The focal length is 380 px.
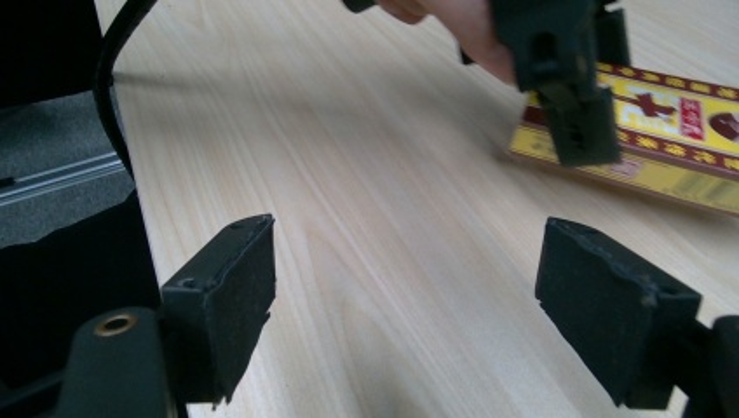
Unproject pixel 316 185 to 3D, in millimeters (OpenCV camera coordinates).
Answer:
(-28, -12, 201)

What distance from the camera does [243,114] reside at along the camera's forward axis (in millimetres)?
234

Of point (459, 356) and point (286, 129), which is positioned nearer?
point (459, 356)

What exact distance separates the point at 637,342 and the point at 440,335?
94mm

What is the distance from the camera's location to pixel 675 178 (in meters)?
0.161

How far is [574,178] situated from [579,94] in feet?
0.266

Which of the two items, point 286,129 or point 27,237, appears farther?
point 27,237

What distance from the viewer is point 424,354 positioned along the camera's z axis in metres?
0.150

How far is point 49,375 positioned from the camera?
0.765 feet

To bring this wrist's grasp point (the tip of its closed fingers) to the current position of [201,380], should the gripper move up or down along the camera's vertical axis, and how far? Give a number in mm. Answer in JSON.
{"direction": "down", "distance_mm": 25}

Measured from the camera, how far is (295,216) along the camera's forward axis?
7.42 inches

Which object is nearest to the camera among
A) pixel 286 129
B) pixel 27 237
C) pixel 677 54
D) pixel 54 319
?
pixel 286 129

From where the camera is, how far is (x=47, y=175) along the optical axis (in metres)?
1.022

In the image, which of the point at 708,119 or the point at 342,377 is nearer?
the point at 342,377

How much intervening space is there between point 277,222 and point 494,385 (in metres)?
0.119

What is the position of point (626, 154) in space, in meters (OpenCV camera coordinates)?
(0.111, -0.023, 0.162)

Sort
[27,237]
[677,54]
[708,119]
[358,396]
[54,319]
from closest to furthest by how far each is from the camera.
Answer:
[358,396]
[708,119]
[54,319]
[677,54]
[27,237]

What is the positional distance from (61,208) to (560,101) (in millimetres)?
1188

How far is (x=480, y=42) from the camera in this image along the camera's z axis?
138mm

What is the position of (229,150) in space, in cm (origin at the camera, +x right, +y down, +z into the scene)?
(-7.9, -3.3, 21.5)

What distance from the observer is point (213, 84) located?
251 mm

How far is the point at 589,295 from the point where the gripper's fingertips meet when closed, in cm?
5.1

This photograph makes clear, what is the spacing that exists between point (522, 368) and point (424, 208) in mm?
84

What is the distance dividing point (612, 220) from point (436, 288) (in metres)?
0.100

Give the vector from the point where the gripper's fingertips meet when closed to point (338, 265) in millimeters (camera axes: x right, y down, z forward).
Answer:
(-22, 19, 61)

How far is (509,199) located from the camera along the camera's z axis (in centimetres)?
19.7

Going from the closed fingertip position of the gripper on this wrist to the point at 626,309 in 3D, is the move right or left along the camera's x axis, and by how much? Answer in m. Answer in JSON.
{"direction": "right", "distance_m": 0.039}
